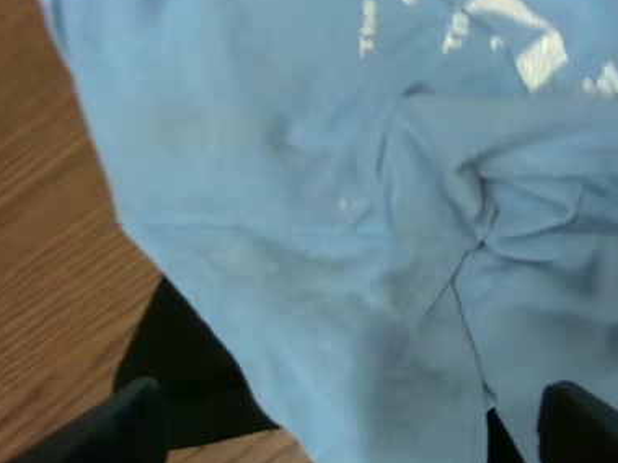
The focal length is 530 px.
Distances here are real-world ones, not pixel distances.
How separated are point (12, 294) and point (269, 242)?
5.75 inches

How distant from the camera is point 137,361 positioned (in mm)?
239

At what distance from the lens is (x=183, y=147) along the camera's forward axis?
0.737 feet

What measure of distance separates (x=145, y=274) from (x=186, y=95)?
8.2 centimetres

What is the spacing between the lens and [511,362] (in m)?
0.180

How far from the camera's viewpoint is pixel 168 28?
0.232 meters

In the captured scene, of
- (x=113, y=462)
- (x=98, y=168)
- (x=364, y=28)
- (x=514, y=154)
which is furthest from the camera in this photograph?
(x=98, y=168)

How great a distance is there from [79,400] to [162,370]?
2.02 inches

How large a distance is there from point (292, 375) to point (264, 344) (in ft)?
0.052

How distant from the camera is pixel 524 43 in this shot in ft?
0.596

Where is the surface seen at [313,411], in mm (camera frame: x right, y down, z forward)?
(2, 69, 204)

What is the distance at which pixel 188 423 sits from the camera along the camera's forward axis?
0.230 metres

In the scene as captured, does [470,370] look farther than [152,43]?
No

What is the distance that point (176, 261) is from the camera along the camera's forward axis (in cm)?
21.9

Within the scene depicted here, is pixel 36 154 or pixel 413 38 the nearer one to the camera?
pixel 413 38

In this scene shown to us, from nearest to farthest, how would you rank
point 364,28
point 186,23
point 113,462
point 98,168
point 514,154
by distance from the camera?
1. point 113,462
2. point 514,154
3. point 364,28
4. point 186,23
5. point 98,168

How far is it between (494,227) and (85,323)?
189 millimetres

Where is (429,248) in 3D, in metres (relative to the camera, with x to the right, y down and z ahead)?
(0.044, 0.006, 0.187)

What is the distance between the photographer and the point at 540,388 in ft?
0.580

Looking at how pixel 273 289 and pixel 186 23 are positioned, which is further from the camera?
pixel 186 23

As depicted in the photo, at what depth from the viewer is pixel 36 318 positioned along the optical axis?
26.5cm

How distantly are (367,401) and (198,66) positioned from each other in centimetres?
15.2

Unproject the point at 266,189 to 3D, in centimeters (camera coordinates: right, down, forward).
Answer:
(-1.6, -1.6, 20.9)
